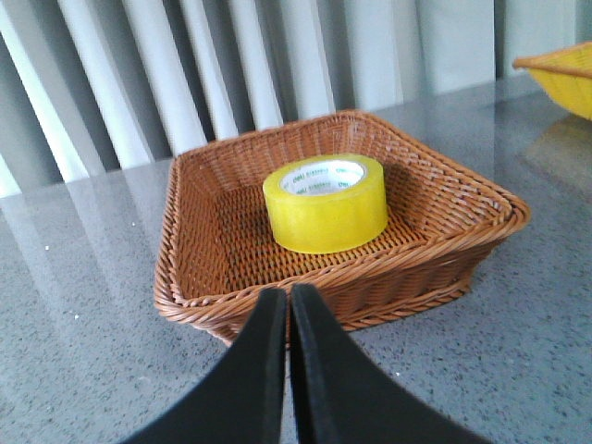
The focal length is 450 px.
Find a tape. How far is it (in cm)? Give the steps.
Pixel: (326, 201)
Opposite edges: (267, 210), (385, 197)
Size in the image = √((385 - 267)² + (210 - 197)²) = 119 px
Actual size ≈ 10.3 cm
Depth = focal length × actual size / size in the image = 450 × 10.3 / 119 = 38.9 cm
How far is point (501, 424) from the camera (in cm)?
23.0
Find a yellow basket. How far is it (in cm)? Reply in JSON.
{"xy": [561, 71], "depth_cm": 52.6}
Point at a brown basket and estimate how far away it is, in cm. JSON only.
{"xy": [220, 254], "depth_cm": 40.3}
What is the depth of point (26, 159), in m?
0.727
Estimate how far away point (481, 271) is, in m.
0.342
